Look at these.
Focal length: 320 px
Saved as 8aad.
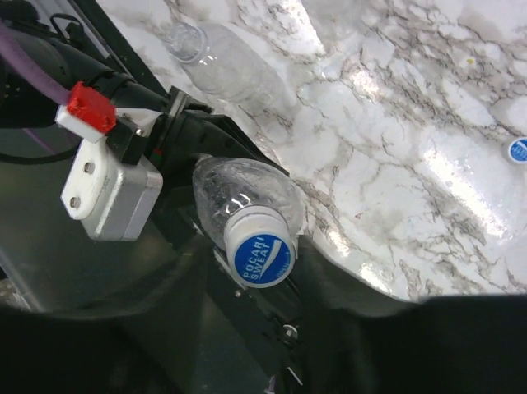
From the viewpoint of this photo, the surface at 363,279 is 447 mm away.
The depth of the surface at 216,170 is 189 mm.
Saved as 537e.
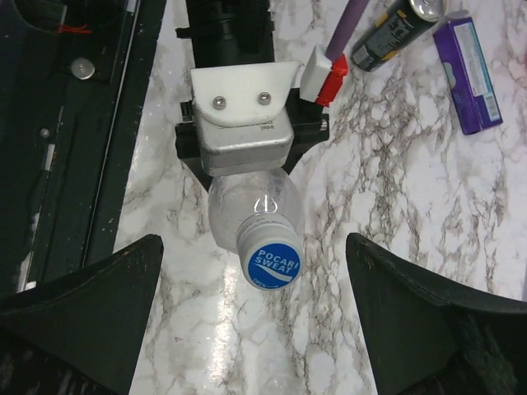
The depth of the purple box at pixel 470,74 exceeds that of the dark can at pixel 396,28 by 111 mm.
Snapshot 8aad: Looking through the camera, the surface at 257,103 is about 459 mm away.
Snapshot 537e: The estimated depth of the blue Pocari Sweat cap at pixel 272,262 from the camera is 148 mm.
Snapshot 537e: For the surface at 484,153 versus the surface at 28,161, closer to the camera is the surface at 28,161.
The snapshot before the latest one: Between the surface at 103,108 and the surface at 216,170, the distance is 69 mm.
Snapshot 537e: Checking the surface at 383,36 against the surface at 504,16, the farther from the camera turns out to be the surface at 504,16.
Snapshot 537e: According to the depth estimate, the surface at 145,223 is 454 mm from the camera.
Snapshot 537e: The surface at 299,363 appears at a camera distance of 493 mm.
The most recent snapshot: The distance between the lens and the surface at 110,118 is 452 mm.
